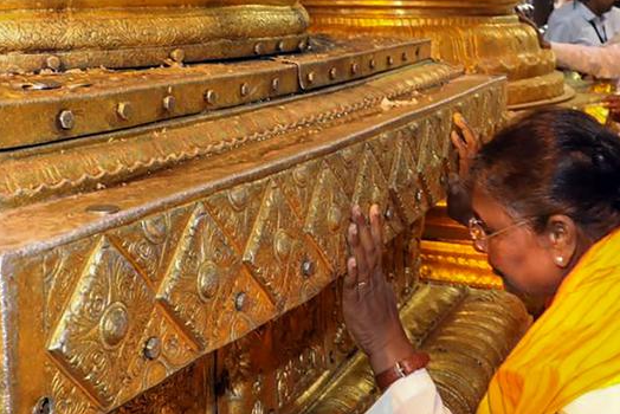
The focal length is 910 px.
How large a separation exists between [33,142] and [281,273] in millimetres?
341

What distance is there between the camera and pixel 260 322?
1.09 m

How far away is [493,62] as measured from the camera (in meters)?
3.39

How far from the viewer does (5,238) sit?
30.0 inches

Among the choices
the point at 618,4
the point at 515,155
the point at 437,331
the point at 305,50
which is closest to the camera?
the point at 515,155

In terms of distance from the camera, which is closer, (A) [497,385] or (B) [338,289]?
(A) [497,385]

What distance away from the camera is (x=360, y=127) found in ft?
4.61

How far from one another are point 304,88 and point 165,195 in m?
0.61

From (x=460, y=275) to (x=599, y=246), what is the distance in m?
1.44

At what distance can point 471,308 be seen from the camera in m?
2.37

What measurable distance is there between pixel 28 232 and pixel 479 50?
2811 mm

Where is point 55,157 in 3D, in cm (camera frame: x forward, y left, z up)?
(95, 27, 5)

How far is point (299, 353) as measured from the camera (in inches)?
64.2

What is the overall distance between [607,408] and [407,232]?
1.14 meters

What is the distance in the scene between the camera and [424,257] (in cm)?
271

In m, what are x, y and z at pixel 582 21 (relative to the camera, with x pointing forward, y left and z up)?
(6.56, -1.98, 1.35)

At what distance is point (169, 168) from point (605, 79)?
395 cm

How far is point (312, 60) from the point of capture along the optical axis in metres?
1.52

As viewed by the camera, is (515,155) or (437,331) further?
(437,331)

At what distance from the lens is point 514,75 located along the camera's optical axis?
11.3 ft

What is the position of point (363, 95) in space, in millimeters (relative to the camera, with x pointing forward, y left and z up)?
(1597, -95, 198)

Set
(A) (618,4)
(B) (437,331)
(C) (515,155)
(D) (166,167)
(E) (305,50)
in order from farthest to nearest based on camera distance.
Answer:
1. (A) (618,4)
2. (B) (437,331)
3. (E) (305,50)
4. (C) (515,155)
5. (D) (166,167)

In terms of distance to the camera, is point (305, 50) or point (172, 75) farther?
point (305, 50)
